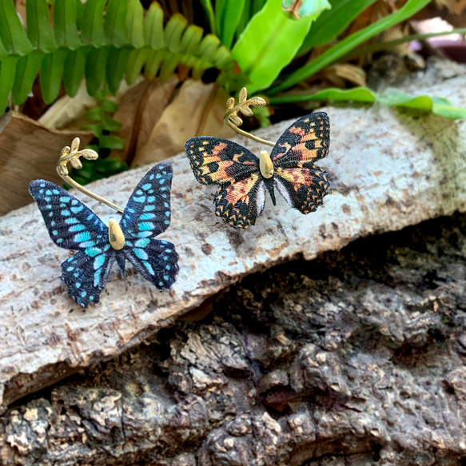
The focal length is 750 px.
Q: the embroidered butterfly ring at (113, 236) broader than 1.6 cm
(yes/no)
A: Yes.
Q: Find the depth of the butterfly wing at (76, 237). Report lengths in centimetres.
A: ~17.5 cm.
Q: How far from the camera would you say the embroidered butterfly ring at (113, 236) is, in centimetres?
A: ~17.4 cm.
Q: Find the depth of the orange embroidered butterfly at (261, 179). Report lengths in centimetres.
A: ~19.0 cm.
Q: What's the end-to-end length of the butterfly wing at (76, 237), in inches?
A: ~1.2 in.
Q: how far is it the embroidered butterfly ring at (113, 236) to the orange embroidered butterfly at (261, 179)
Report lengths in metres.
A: ~0.041 m.
